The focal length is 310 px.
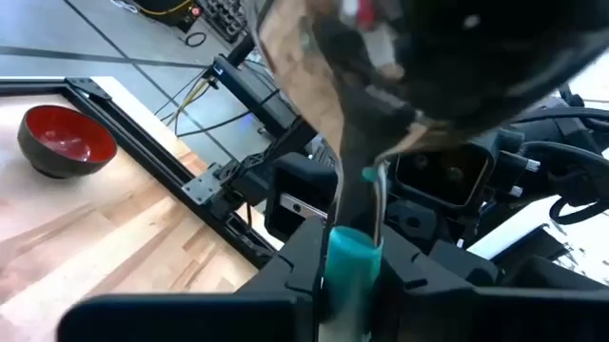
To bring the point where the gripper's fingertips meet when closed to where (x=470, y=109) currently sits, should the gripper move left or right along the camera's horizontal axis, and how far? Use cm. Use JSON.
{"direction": "right", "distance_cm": 2.1}

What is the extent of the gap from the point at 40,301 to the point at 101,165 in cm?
19.1

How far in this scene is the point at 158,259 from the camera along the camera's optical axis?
0.47 m

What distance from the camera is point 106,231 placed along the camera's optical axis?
17.32 inches

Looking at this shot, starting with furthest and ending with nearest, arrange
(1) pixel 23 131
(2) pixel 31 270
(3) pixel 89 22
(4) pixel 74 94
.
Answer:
(3) pixel 89 22, (4) pixel 74 94, (1) pixel 23 131, (2) pixel 31 270

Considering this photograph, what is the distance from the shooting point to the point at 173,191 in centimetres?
60.4

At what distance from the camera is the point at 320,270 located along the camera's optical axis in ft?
0.23

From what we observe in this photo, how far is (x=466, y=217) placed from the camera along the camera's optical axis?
17.2 cm

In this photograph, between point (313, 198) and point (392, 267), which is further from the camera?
point (313, 198)

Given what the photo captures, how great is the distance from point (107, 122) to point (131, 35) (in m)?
3.33

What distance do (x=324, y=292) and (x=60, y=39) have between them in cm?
306.7

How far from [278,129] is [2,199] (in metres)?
0.73

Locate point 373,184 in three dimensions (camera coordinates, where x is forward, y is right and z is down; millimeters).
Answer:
(73, 16, 3)

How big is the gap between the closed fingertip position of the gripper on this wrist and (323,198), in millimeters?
88

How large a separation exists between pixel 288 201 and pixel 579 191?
185 mm

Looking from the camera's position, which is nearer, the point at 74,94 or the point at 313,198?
the point at 313,198

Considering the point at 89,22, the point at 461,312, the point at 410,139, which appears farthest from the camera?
the point at 89,22

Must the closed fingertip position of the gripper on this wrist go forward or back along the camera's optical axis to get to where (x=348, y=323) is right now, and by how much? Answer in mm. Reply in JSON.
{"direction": "back", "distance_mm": 34}

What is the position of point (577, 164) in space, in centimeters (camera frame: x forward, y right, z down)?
(18.8, 16.6, -0.6)

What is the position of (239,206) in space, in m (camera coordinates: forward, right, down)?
(0.630, -0.139, 0.067)

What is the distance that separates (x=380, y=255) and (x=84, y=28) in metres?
3.50

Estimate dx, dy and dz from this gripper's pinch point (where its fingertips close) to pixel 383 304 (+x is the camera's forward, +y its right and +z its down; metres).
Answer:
(-0.042, 0.007, 0.010)

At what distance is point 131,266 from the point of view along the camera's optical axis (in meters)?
0.43

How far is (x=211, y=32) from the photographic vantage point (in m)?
4.71

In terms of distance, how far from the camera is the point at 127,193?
52.0 centimetres

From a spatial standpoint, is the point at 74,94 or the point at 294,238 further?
the point at 74,94

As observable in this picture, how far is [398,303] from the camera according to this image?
59mm
